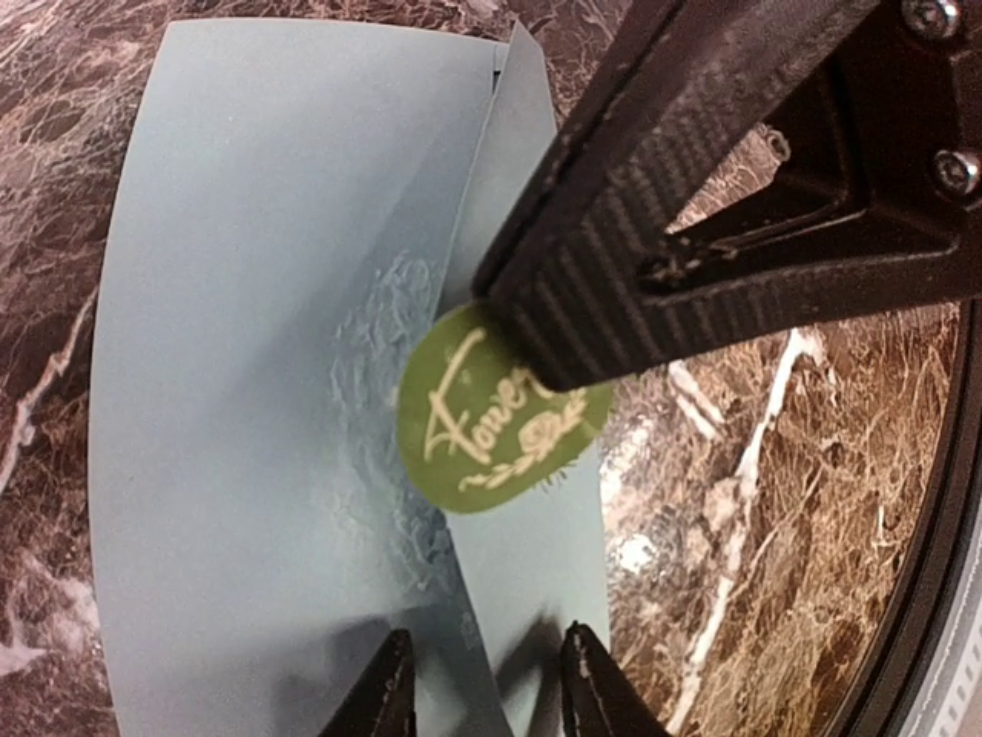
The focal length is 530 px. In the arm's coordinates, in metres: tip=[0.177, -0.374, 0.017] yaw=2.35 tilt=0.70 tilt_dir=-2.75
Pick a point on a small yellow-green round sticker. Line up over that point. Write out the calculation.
Small yellow-green round sticker: at (485, 433)
Spot straight below the gripper: (481, 641)
Offset right in the picture ≈ -0.012 m
Offset up in the picture ≈ 0.039 m
Picture right, in the arm's axes = (cos(yaw), sin(yaw)) = (cos(2.35), sin(2.35)) = (-0.703, 0.711)
Picture up, in the arm's axes = (-sin(yaw), cos(yaw)) = (-0.711, -0.703)
Move = offset right × picture right + offset up × picture up = -0.012 × (-0.703, 0.711) + 0.039 × (-0.711, -0.703) = (-0.019, -0.036) m
Target = tip + move = (0.177, -0.374) + (-0.019, -0.036) = (0.158, -0.410) m
Length of the move = √((-0.019)² + (-0.036)²) = 0.041 m
Lined up already (within 0.02 m)? 0.041 ≥ 0.02, so no
